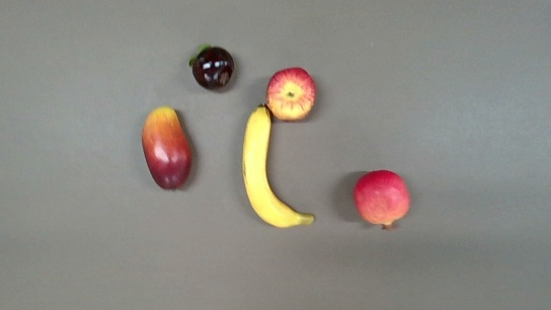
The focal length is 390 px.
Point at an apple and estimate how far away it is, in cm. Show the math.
Location: (291, 86)
Edges: (291, 67), (291, 120)
Size in pixels = 120 - 67 = 53 px
True size ≈ 7.1 cm
Depth = focal length * true size / size in pixels = 390 * 7.1 / 53 = 52.2 cm
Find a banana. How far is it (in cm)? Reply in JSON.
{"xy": [270, 210], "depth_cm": 58.3}
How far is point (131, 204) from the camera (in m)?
0.631
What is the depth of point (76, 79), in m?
0.611
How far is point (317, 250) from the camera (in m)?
0.622
